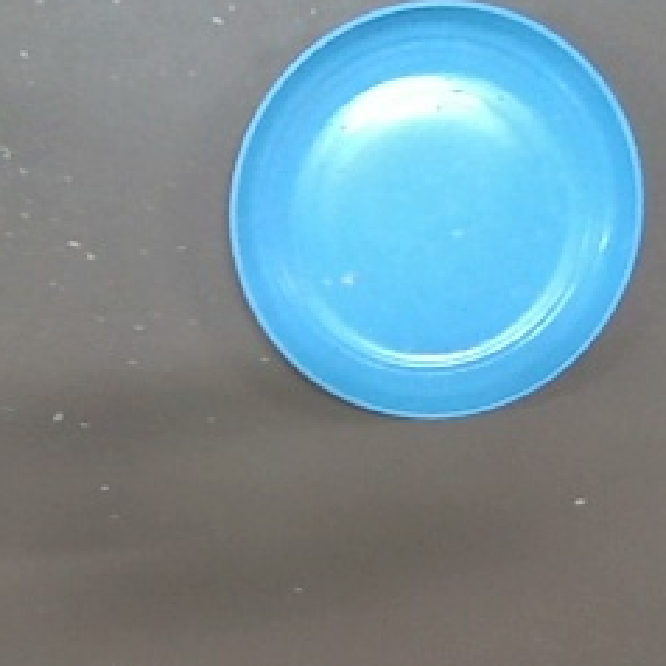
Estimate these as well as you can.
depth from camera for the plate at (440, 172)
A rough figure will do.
Seen from the camera, the plate at (440, 172) lies at a depth of 53 centimetres.
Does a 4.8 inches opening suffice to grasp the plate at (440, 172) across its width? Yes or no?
no
